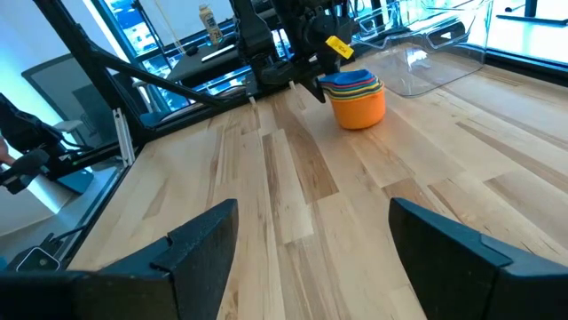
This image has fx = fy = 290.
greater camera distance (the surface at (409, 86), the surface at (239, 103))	surface at (239, 103)
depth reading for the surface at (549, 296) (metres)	0.048
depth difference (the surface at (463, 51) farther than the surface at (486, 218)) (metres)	0.212
